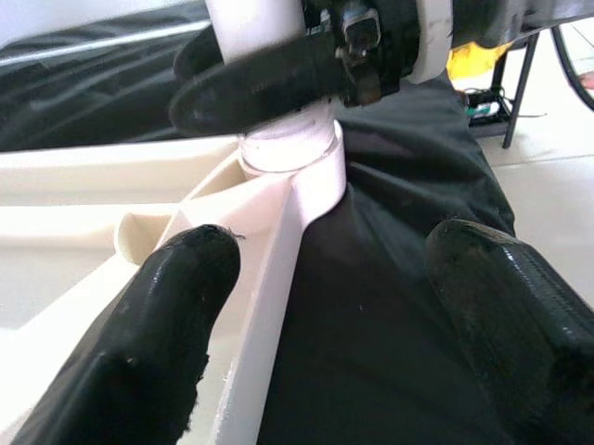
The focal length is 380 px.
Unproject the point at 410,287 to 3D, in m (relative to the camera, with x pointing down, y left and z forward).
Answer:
(0.029, -0.048, 0.167)

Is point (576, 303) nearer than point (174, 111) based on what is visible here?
Yes

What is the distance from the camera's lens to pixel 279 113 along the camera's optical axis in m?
0.144

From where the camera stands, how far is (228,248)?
92mm

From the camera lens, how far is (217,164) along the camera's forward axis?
0.225 meters

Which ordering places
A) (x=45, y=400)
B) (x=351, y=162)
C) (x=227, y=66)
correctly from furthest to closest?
(x=351, y=162)
(x=227, y=66)
(x=45, y=400)

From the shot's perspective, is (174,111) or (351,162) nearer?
(174,111)

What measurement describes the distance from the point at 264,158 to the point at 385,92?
65 millimetres

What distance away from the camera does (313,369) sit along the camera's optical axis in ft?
0.515

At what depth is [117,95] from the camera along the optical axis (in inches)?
13.80

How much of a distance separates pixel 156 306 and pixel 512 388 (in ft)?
0.210

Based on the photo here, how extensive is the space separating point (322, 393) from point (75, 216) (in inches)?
6.08

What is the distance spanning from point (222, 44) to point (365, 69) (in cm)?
5.5

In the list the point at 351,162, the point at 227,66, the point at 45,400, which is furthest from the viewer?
the point at 351,162

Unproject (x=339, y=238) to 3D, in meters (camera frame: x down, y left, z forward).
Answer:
(0.009, -0.019, 0.198)

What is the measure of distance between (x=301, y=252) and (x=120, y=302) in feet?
0.445

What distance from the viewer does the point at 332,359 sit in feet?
0.515

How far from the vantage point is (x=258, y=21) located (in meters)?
0.131

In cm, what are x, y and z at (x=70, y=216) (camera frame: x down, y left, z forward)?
(-0.3, 12.4, 19.9)

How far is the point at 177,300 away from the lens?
66 mm

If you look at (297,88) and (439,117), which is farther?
(439,117)

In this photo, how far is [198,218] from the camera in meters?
0.180

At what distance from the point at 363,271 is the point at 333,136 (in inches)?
2.73
